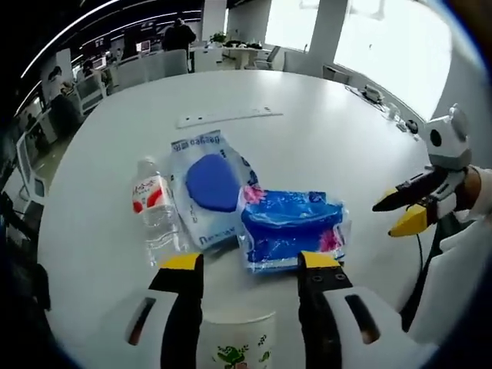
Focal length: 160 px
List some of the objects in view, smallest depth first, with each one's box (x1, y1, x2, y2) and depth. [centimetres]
clear plastic bottle: [132, 157, 184, 266], 15.7 cm
blue plastic package: [238, 186, 350, 273], 16.1 cm
white wet wipes pack: [169, 130, 258, 250], 19.6 cm
white power strip: [177, 107, 283, 128], 35.7 cm
office chair: [163, 49, 188, 77], 68.4 cm
office chair: [283, 51, 323, 78], 107.5 cm

